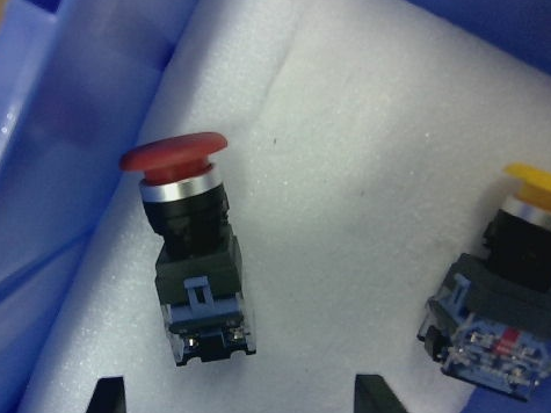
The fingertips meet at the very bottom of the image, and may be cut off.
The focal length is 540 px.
Give the sideways, vertical and forward/back distances from the fingertips to the yellow button at [510, 287]. Give it in meters. Reply in plain English.
=> 0.095 m right, 0.028 m up and 0.024 m forward, relative to the hand.
